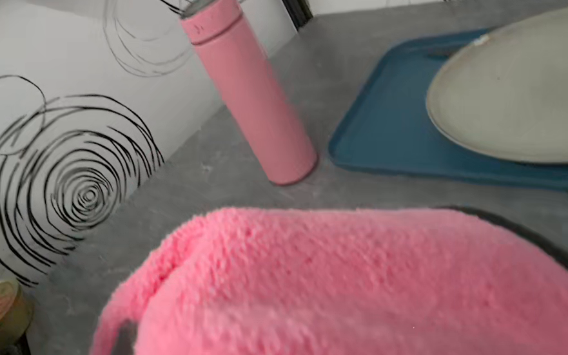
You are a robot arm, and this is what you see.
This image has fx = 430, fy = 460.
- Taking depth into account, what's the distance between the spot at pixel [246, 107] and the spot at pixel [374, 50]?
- 273mm
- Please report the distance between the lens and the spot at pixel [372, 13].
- 754mm
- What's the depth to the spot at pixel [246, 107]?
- 479mm
